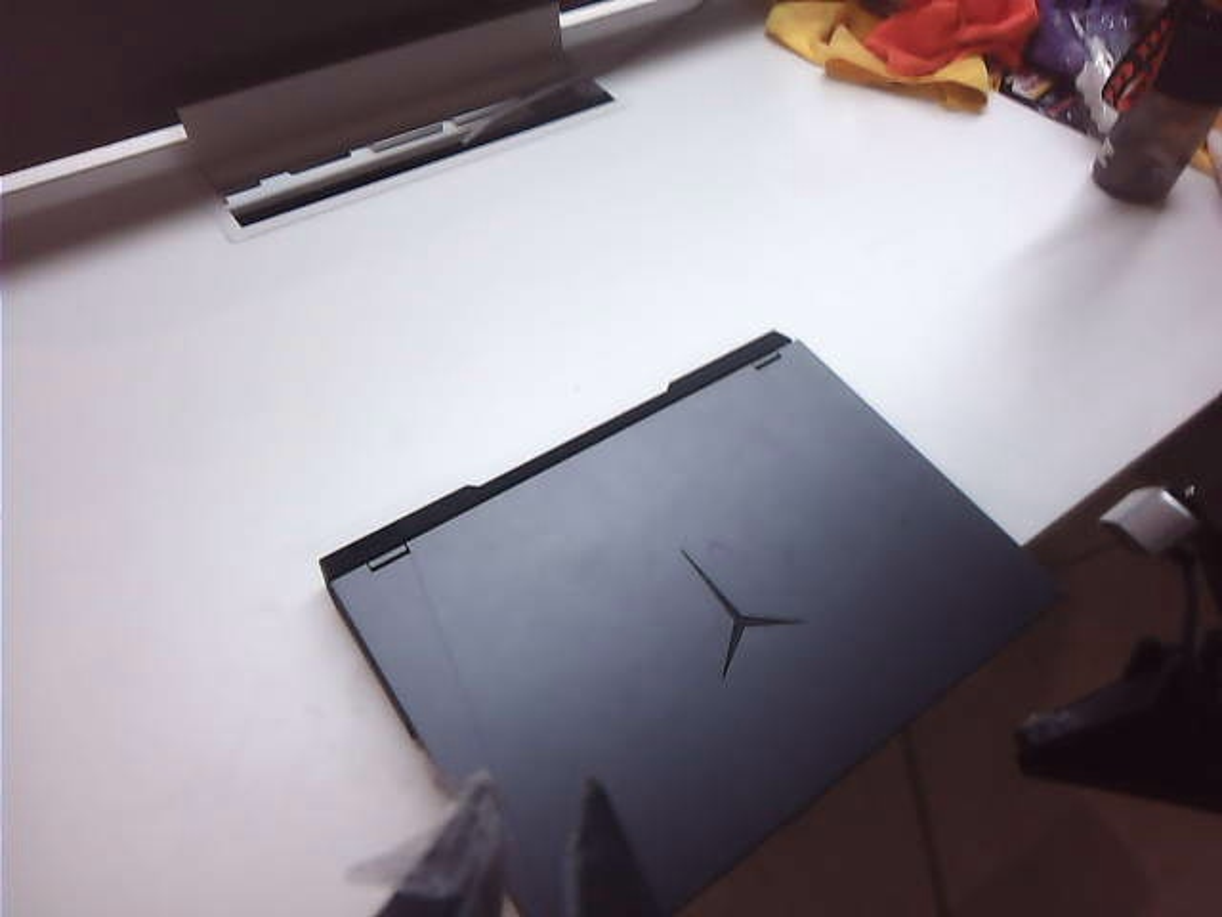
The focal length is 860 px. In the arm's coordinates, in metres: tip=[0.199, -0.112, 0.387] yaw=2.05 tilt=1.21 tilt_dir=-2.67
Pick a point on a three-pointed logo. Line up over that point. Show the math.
Three-pointed logo: pixel (739, 619)
Going straight down, the gripper lands: below the picture
Offset right in the picture ≈ 0.086 m
Offset up in the picture ≈ 0.224 m
Picture right, in the arm's axes = (cos(yaw), sin(yaw)) = (cos(2.05), sin(2.05)) = (-0.461, 0.887)
Picture up, in the arm's axes = (-sin(yaw), cos(yaw)) = (-0.887, -0.461)
Move = offset right · picture right + offset up · picture up = 0.086 · (-0.461, 0.887) + 0.224 · (-0.887, -0.461) = (-0.238, -0.027) m
New position = tip + move = (0.199, -0.112) + (-0.238, -0.027) = (-0.039, -0.139) m
Distance to move = √((-0.238)² + (-0.027)²) = 0.240 m
Lined up before the move (within 0.02 m)? 0.240 ≥ 0.02, so no
